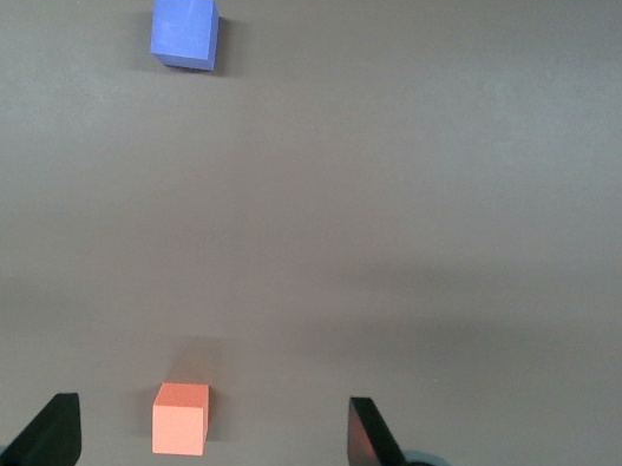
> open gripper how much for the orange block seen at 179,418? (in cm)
6.6
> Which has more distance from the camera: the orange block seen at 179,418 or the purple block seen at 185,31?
orange block
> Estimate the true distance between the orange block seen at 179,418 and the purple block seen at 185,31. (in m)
0.423
